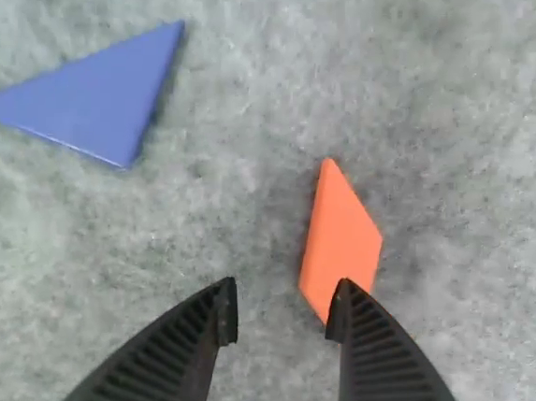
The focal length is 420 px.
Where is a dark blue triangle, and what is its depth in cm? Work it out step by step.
Position in the image: (89, 93)
Endpoints: (73, 61), (115, 166)
Apparent span = √((115 − 73)² + (166 − 61)²) = 113 px
Real span ≈ 3.3 cm
Depth = focal length × real span / apparent span = 420 × 3.3 / 113 = 12.3 cm
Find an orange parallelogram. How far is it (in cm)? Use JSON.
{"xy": [339, 237], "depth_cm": 14.7}
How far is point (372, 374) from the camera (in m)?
0.090
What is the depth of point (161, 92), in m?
0.136
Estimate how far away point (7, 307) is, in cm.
14.2
